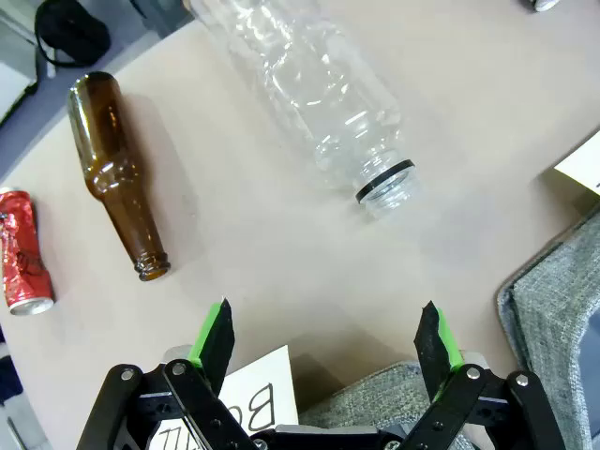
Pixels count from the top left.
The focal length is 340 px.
[request] Give the depth of the red can near (23,249) relative to the camera.
[reply] I'd say 26.1 cm.
[request] Quick one: depth of point (108,85)?
[reply] 24.8 cm.
[request] How far back from the lens is point (448,196)?
[reply] Roughly 23.2 cm from the viewpoint.
[request] Can you tell how far point (441,108) is from the camera?
[reply] Approximately 23.8 cm.
[request] depth of point (400,217)
[reply] Its depth is about 23.6 cm.
[request] Distance from camera to point (284,218): does it exceed 39 cm? Return a boolean.
[reply] False
